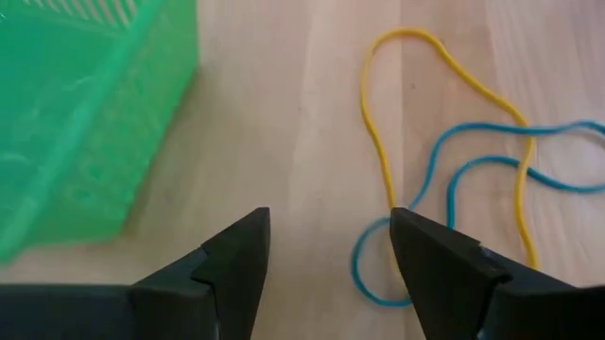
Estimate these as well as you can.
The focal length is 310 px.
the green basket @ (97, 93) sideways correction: Left 59 mm
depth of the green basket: 72 mm
